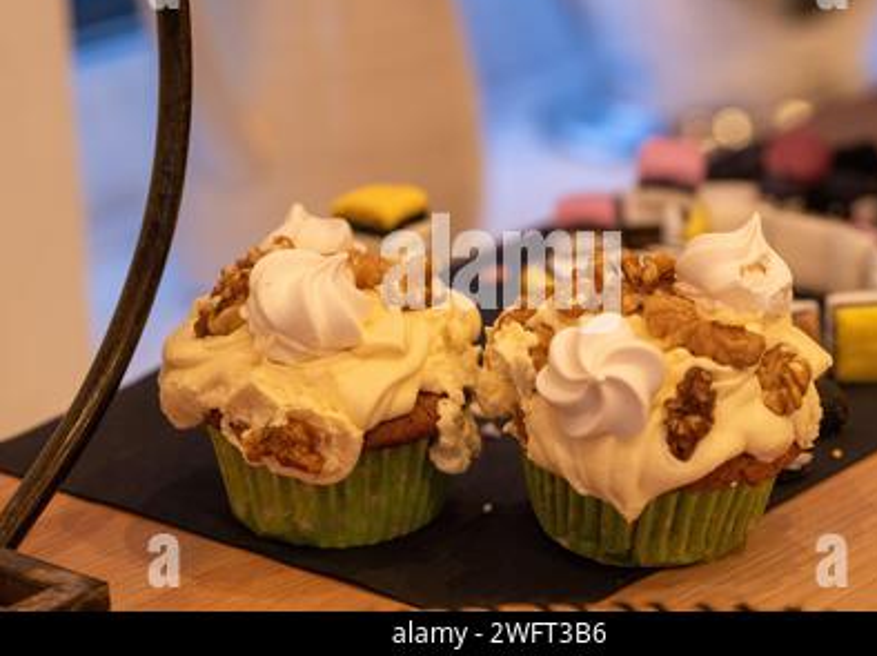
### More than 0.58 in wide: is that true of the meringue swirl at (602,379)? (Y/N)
Y

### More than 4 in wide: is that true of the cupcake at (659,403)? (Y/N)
N

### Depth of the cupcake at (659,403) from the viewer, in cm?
About 71.4 cm

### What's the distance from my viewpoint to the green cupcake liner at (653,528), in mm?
About 733 mm

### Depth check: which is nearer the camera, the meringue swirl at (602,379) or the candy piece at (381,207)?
The meringue swirl

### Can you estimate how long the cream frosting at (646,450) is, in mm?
About 74 mm

